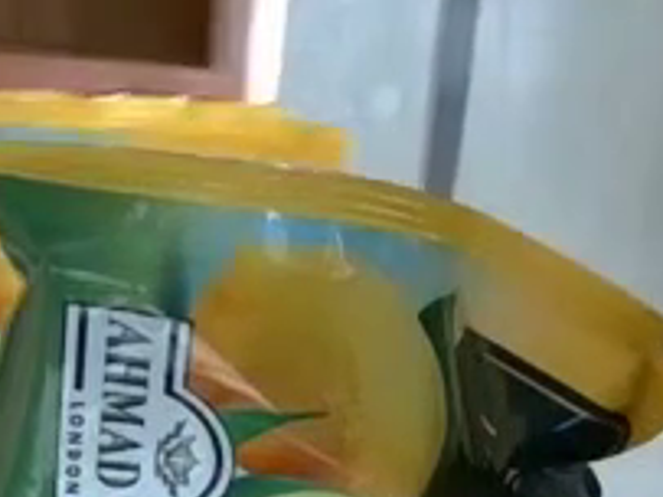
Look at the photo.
- Which object, point (449, 21) or point (344, 449), has more distance to the camera?
- Point (449, 21) is further away.
- Camera-to-point (533, 449) range?
- Depth: 0.10 m.
- In terms of depth, which comes first from the camera: point (641, 223) or point (364, 145)?
- I'd say point (364, 145).
- Point (432, 390) is how far from the camera?
- Its depth is about 0.11 m.
- Looking at this photo, what's the depth of point (380, 67)?
- 1.44 m from the camera.
- Checking: how far is point (380, 67) from point (364, 145)?
- approx 0.10 m
